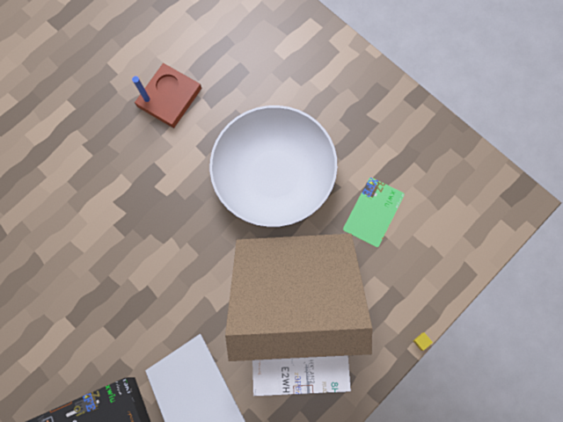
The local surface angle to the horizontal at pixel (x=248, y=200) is 32°.
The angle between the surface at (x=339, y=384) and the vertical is 90°.
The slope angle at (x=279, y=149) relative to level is 3°.
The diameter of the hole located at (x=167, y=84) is 1.3 inches.
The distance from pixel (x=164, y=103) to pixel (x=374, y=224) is 13.6 inches.
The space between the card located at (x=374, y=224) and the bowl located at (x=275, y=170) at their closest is 2.0 inches.
